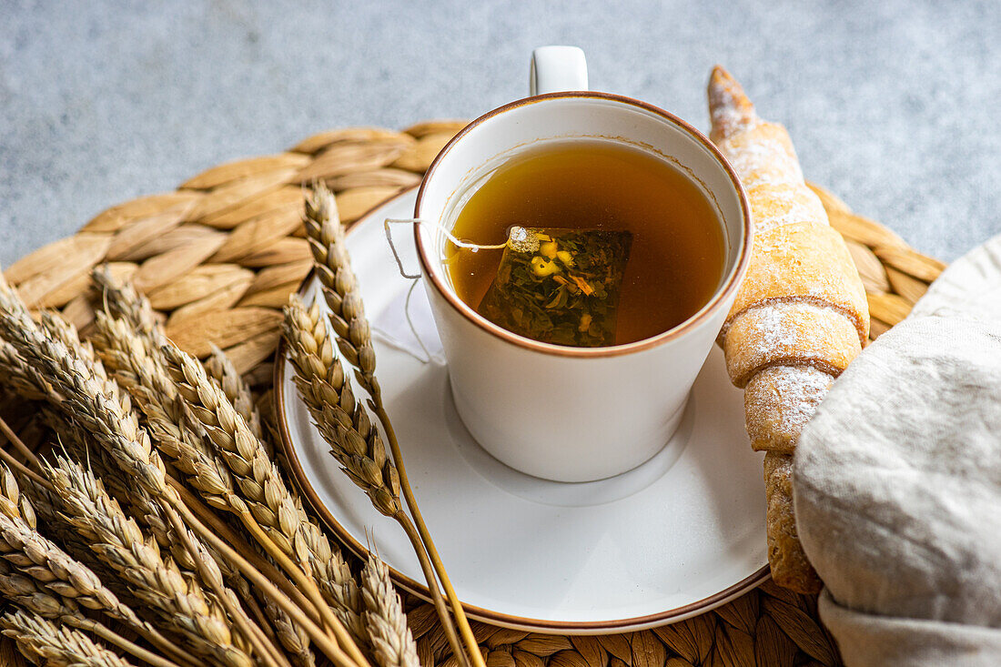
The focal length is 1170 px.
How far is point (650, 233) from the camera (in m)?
0.316
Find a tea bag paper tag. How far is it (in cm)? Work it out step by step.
Location: (409, 329)
Edge pixels: (390, 299), (438, 365)
Size in the image = √((438 − 390)² + (365 − 299)²) = 82 px
Physical size ≈ 2.3 cm
Depth = focal length × physical size ÷ size in the image = 1170 × 2.3 ÷ 82 = 32.8 cm
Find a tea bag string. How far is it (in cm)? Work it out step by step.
Location: (419, 276)
Edge pixels: (411, 356), (429, 222)
Size in the image = √((429 − 411)² + (356 − 222)²) = 135 px
Physical size ≈ 3.7 cm
Depth = focal length × physical size ÷ size in the image = 1170 × 3.7 ÷ 135 = 32.1 cm
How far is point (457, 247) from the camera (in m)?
0.306
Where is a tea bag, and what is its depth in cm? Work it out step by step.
Location: (560, 286)
Edge pixels: (480, 304), (623, 269)
Size in the image = √((623 − 480)² + (304 − 269)²) = 147 px
Physical size ≈ 3.8 cm
Depth = focal length × physical size ÷ size in the image = 1170 × 3.8 ÷ 147 = 30.2 cm
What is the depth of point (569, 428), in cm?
28.1
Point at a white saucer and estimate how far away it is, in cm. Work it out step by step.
Location: (531, 519)
Edge pixels: (276, 382), (763, 579)
Size in the image = √((763 − 276)² + (579 − 382)²) = 525 px
Physical size ≈ 13.4 cm
Depth = focal length × physical size ÷ size in the image = 1170 × 13.4 ÷ 525 = 29.9 cm
